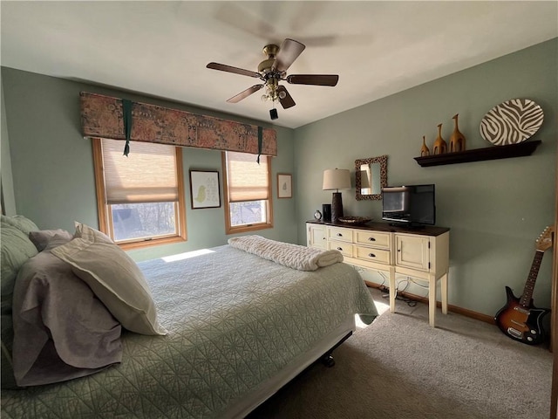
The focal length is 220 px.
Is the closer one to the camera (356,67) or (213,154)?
(356,67)

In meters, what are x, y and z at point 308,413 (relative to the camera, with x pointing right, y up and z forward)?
(0.19, -1.29, 1.43)

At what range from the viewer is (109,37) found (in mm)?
1727

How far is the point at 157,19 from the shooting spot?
61.9 inches

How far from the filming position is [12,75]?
80.8 inches

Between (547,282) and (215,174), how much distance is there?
12.3 feet

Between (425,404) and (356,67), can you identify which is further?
(356,67)

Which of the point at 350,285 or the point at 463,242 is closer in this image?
the point at 350,285

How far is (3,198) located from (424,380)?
3.44 meters

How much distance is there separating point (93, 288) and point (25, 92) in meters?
2.50

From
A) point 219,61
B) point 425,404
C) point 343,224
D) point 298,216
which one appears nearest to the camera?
point 425,404

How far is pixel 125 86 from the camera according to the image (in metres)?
2.48

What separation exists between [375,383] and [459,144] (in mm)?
2354

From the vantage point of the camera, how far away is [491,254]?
2281mm

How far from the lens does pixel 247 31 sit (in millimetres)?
1716

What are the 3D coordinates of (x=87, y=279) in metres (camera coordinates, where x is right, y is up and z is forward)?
(-0.74, -0.27, 0.87)

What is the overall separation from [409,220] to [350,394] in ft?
5.97

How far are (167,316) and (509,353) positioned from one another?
2.66 m

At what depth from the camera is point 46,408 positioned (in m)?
0.69

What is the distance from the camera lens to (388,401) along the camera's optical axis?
148cm

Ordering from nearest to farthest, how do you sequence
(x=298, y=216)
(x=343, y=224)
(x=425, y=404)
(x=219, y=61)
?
(x=425, y=404) → (x=219, y=61) → (x=343, y=224) → (x=298, y=216)

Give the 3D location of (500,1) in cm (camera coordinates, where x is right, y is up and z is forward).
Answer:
(147, 138, 149)

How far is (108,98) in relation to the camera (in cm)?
241
